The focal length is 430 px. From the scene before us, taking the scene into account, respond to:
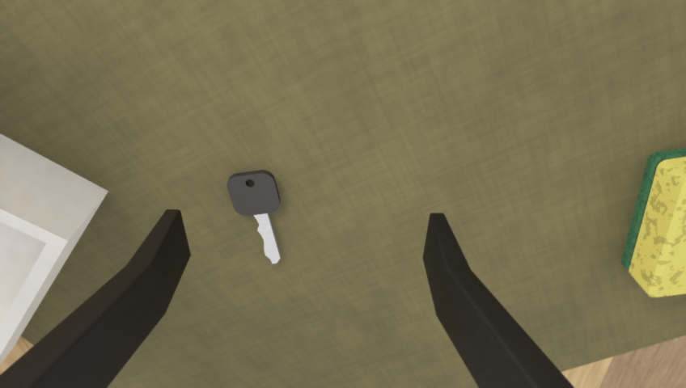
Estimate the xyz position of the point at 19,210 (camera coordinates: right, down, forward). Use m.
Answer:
(-0.120, 0.006, 0.159)

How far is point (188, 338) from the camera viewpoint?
249 mm

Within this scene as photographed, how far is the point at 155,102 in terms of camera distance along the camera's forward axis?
172 millimetres

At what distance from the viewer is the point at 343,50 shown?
0.16 metres

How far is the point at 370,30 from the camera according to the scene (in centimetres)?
16.0

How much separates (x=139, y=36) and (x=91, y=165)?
0.208 feet

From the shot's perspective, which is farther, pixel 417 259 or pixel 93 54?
pixel 417 259

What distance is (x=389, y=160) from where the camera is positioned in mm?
190

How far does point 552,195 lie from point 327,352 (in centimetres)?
15.5

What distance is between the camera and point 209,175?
0.19m

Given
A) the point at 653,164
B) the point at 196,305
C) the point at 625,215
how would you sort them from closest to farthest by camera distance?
the point at 653,164
the point at 625,215
the point at 196,305

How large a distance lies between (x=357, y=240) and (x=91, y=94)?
131 mm

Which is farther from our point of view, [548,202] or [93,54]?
[548,202]

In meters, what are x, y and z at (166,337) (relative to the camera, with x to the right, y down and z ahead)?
(-0.102, 0.083, 0.248)

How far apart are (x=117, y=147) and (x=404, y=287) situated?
15.4cm

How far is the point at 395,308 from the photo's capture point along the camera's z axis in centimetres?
24.0

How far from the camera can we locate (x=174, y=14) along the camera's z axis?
15.5 centimetres

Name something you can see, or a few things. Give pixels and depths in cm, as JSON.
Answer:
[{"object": "key", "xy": [257, 204], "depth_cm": 19.6}]
